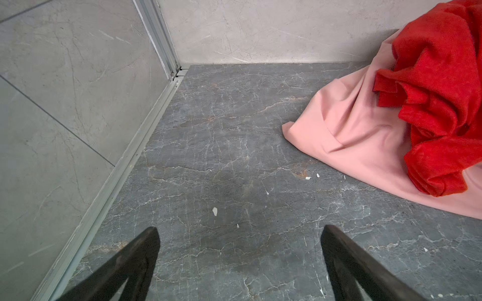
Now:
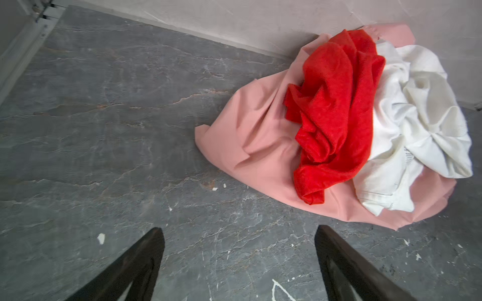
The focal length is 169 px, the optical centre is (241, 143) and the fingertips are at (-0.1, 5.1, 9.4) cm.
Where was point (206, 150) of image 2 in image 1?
[296, 140]
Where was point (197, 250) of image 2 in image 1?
[299, 235]
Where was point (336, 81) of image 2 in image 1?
[445, 37]
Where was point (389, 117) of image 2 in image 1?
out of view
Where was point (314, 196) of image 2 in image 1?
[448, 179]
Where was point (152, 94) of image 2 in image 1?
[244, 107]
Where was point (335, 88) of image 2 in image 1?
[445, 44]
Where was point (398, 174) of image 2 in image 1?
out of view
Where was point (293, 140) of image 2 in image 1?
[394, 124]
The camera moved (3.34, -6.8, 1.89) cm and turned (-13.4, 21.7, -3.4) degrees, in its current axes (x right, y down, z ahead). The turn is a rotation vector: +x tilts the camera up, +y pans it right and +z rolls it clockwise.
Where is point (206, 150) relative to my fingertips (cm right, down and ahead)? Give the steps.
Match in image 1: (296, 140)
Lens distortion: small
With the camera's turn undone = (296, 140) rotated by (13.4, -21.7, 3.4) degrees = (232, 102)
Parallax in y = 102 - 150 = -48 px
Pixels from centre = 102 - 143 = -41 px
Depth = (focal length * move down - pixels from centre * move ahead) / parallax = (169 * (-6.8) - (-41) * 1.89) / (-48) = (-1149.2 - (-77.49)) / (-48) = -1071.71 / (-48) = 22.3 cm
Right of the camera ~ -4.5 cm
Down from the camera ~ 0.8 cm
From the fingertips = (right, down, depth) - fingertips = (-4.5, 0.8, 22.3) - (-0.1, 5.1, 9.4) = (-4.4, -4.3, 12.9) cm
Between the fingers? no
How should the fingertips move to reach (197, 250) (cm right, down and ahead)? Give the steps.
Match in image 1: (299, 235)
Lens distortion: small
With the camera's turn undone = (299, 235) rotated by (13.4, -21.7, 3.4) degrees = (227, 187)
Parallax in y = 187 - 250 = -63 px
Pixels from centre = 187 - 143 = 44 px
Depth = (focal length * move down - pixels from centre * move ahead) / parallax = (169 * (-6.8) - 44 * 1.89) / (-63) = (-1149.2 - 83.16) / (-63) = -1232.36 / (-63) = 19.6 cm
Right of the camera ~ -5.0 cm
Down from the camera ~ 11.7 cm
From the fingertips = (right, down, depth) - fingertips = (-5.0, 11.7, 19.6) - (-0.1, 5.1, 9.4) = (-4.9, 6.6, 10.2) cm
Between the fingers? no
